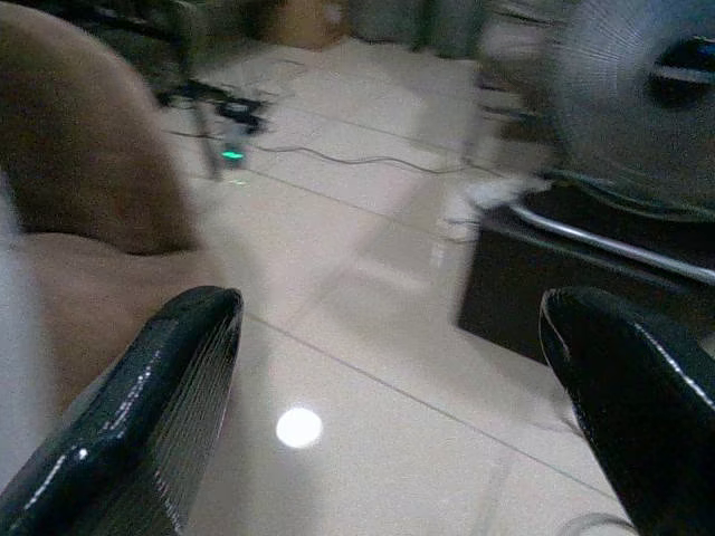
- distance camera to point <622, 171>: 28.8 inches
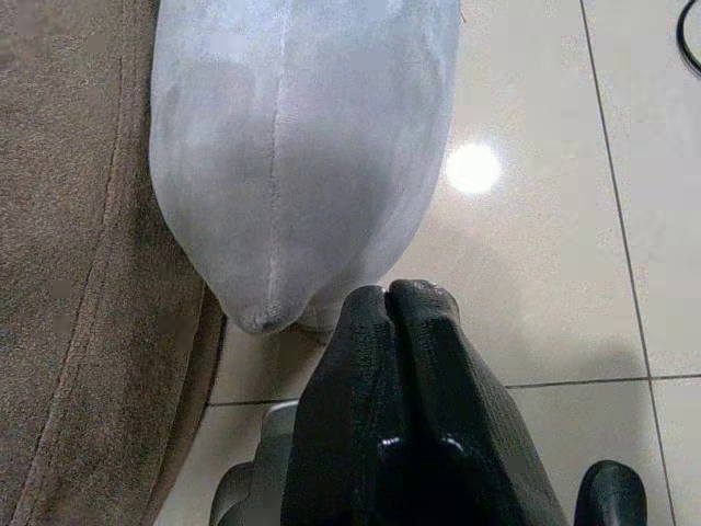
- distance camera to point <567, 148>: 21.3 inches
